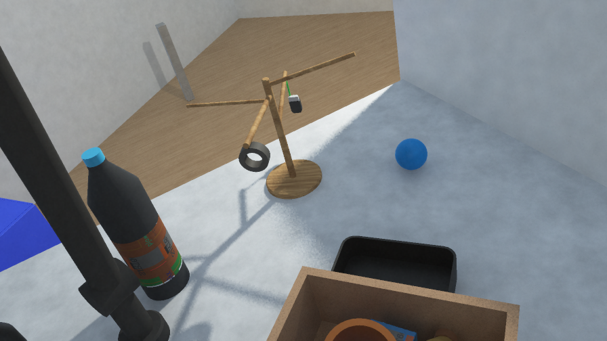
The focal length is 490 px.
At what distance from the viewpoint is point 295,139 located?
122.0 centimetres

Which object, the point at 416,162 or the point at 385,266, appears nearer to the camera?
the point at 385,266

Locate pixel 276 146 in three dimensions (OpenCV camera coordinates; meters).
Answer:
(-0.068, -0.060, 1.212)

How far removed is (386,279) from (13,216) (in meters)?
1.24

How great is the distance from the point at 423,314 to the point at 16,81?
0.57m

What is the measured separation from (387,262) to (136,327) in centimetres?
42.8

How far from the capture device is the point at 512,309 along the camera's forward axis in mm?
607

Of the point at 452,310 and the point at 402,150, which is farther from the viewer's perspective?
the point at 402,150

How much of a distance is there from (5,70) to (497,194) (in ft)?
2.67

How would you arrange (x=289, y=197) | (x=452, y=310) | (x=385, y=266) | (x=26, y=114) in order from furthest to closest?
1. (x=289, y=197)
2. (x=385, y=266)
3. (x=452, y=310)
4. (x=26, y=114)

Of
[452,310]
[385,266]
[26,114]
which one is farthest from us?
[385,266]

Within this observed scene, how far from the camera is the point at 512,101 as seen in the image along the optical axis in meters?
1.00

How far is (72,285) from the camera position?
979 mm

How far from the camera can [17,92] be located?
1.577 ft

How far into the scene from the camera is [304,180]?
106.0cm

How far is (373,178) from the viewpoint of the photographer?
104.1 cm

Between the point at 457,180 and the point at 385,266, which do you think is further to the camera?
the point at 457,180

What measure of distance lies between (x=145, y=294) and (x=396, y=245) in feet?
1.56

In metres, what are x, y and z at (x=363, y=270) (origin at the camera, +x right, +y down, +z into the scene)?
(0.105, 0.174, 0.851)

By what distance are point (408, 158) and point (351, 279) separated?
1.240ft

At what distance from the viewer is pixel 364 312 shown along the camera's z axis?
728mm

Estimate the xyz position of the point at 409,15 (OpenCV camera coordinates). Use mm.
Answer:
(256, -376, 1181)

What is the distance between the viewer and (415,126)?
3.792 ft
